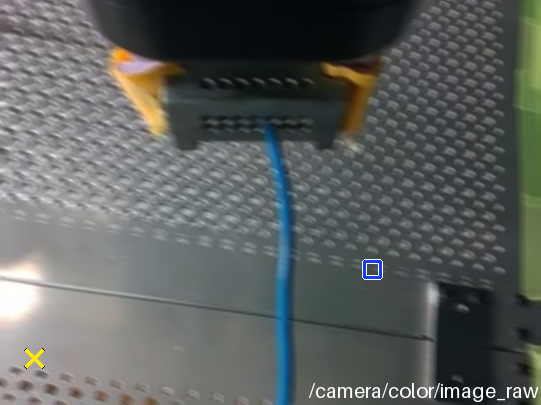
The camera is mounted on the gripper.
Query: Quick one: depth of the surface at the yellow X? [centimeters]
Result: 41.2
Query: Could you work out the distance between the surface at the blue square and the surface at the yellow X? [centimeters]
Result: 29.3
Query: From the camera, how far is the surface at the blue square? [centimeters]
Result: 46.3
